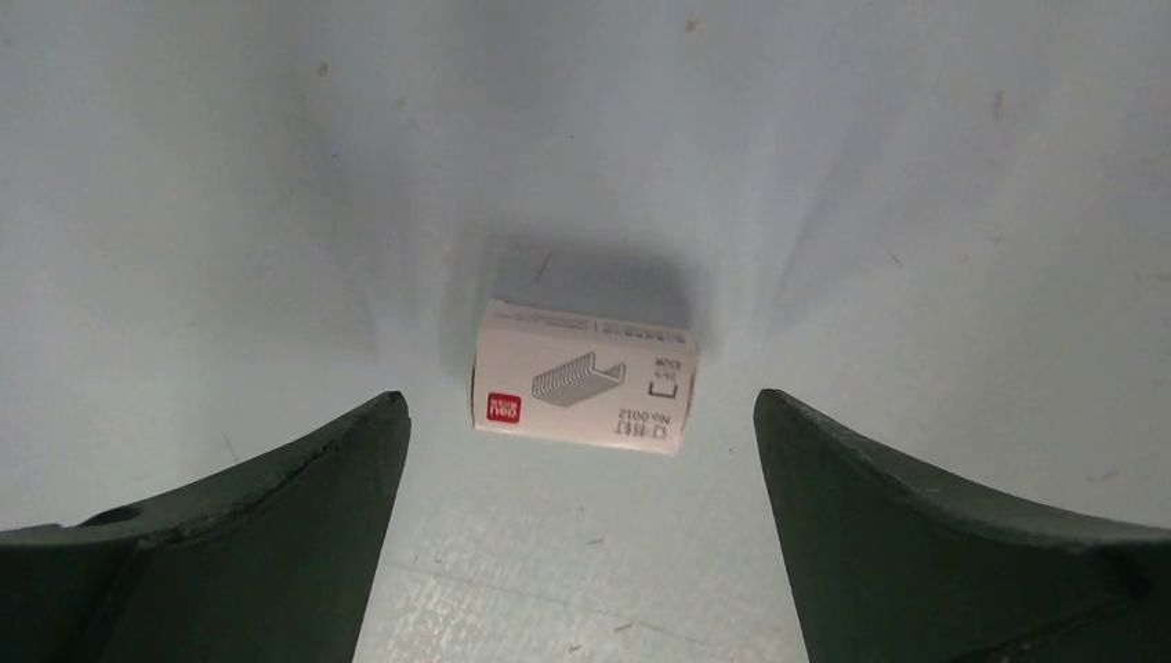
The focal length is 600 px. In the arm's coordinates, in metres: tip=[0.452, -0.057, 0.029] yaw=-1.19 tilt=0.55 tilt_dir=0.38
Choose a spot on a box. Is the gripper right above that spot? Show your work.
Box: at (583, 379)
Spot straight below the gripper: (580, 397)
Offset right in the image ≈ 0.001 m
Offset up in the image ≈ 0.005 m
Image right, in the arm's axes = (cos(yaw), sin(yaw)) = (cos(-1.19), sin(-1.19)) = (0.372, -0.928)
Image up, in the arm's axes = (-sin(yaw), cos(yaw)) = (0.928, 0.372)
Move = offset right × image right + offset up × image up = 0.001 × (0.372, -0.928) + 0.005 × (0.928, 0.372) = (0.005, 0.001) m
Target = tip + move = (0.452, -0.057) + (0.005, 0.001) = (0.457, -0.056) m
Distance to move = √(0.005² + 0.001²) = 0.005 m
Lined up (within 0.02 m)? 0.005 < 0.02, so yes
